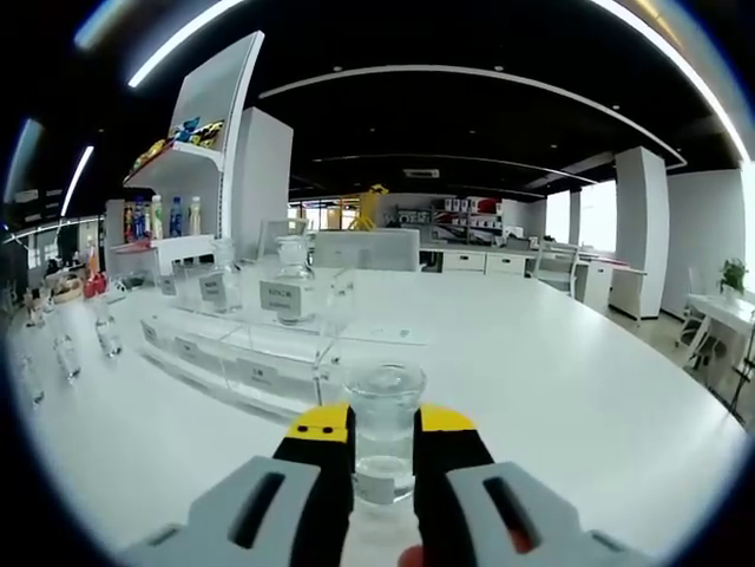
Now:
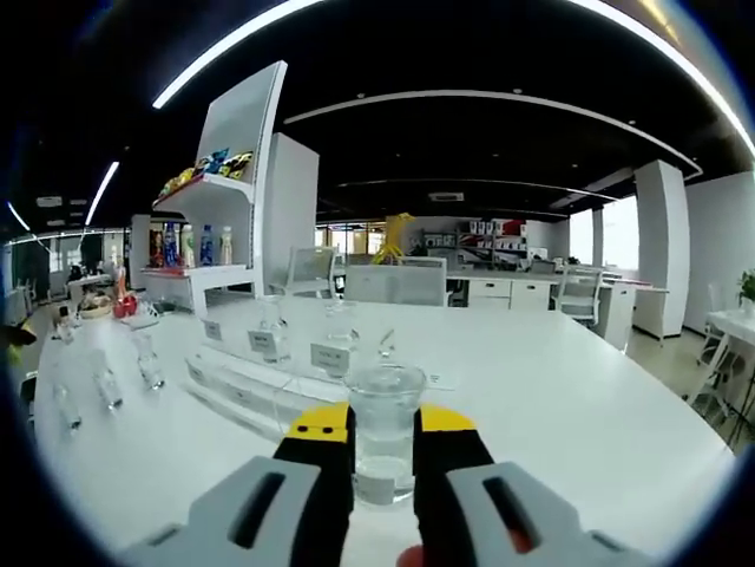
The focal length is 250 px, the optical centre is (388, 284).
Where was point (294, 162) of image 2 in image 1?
[267, 137]
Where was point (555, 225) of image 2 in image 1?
[531, 204]
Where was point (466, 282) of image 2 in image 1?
[440, 255]
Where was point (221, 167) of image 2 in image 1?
[191, 136]
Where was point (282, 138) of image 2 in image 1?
[256, 113]
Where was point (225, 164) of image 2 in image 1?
[196, 133]
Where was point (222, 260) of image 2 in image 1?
[190, 231]
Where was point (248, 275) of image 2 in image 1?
[216, 245]
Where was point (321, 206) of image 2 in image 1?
[294, 182]
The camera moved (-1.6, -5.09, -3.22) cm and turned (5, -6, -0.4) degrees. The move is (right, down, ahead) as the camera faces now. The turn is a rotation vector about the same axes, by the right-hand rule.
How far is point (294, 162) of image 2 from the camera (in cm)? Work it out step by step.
Same point in image 1: (267, 137)
Lens distortion: too large to triangulate
Depth by eye: about 297.8 cm
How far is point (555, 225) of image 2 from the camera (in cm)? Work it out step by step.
Same point in image 1: (531, 204)
Lens distortion: too large to triangulate
Depth by eye: about 496.9 cm
